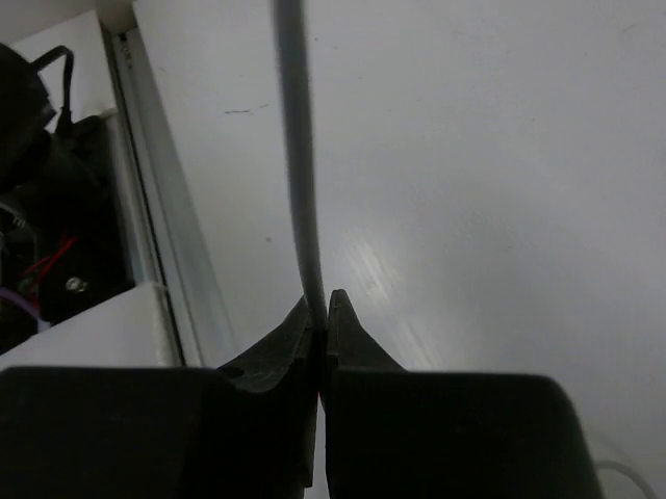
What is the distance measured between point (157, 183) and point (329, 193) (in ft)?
0.52

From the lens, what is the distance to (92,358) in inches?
10.72

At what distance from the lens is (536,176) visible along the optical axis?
11.07 inches

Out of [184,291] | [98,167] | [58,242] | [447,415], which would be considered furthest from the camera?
[98,167]

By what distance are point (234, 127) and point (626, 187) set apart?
30.4 centimetres

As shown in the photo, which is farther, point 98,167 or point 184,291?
point 98,167

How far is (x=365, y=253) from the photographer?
10.96 inches

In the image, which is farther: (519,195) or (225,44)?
(225,44)

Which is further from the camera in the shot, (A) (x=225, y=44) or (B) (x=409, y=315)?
(A) (x=225, y=44)

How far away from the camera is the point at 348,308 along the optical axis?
4.78 inches

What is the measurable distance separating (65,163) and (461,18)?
35.4cm

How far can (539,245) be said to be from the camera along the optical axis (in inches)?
10.15

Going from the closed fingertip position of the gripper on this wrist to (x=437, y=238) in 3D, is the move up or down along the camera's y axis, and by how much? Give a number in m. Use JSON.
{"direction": "up", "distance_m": 0.024}

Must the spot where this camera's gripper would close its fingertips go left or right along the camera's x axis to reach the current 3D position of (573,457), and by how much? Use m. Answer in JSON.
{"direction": "right", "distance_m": 0.023}

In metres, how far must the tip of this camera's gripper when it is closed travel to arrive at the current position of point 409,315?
0.12

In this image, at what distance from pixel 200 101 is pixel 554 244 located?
327 mm

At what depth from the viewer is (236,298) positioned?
0.28 meters

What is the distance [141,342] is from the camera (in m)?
0.27

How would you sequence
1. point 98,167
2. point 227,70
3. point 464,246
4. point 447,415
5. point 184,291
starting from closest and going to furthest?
point 447,415 → point 464,246 → point 184,291 → point 98,167 → point 227,70

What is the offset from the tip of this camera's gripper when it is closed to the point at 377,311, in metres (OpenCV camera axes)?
(0.028, 0.022, 0.109)

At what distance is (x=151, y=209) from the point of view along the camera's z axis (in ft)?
1.12

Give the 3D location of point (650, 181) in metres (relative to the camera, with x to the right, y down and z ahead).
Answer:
(0.202, -0.043, 0.264)

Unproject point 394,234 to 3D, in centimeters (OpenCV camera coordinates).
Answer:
(3.6, -0.8, 28.1)

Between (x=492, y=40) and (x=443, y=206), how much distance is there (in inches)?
6.90

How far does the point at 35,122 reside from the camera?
25.3 cm

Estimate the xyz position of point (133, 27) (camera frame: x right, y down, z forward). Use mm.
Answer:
(-258, -271, 499)

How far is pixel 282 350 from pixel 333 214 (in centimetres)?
21.5
